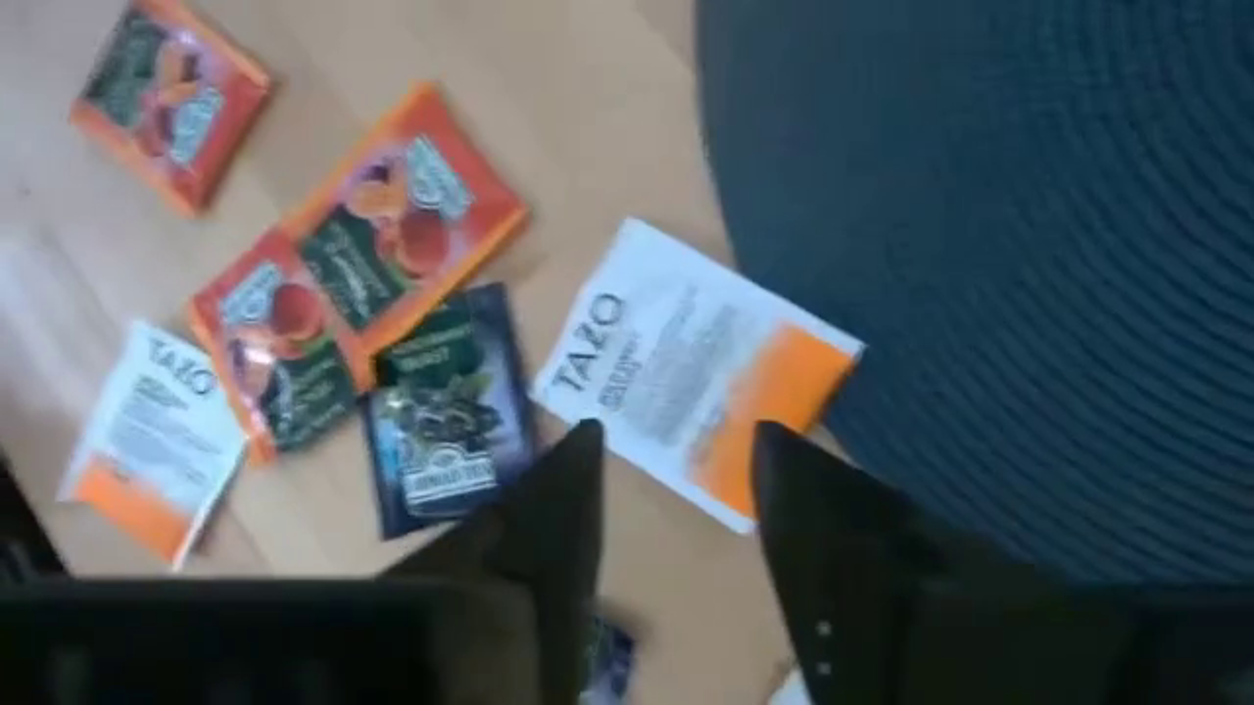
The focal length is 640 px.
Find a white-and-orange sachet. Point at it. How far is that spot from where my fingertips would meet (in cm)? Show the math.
Where the fingertips would meet: pixel (686, 458), depth: about 10.9 cm
White-and-orange sachet: pixel (686, 394), depth: about 19.4 cm
Forward = object depth - fingertip depth = 19.4 - 10.9 = 8.5 cm
Right of the fingertips: about 0.8 cm
Down from the fingertips: about -0.5 cm
Total distance = sqrt(forward^2 + right^2 + down^2) = sqrt(8.5^2 + 0.8^2 + (-0.5)^2) = 8.6 cm
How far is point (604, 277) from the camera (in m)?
0.201
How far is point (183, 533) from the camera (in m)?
0.246
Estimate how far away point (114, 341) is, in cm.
26.2
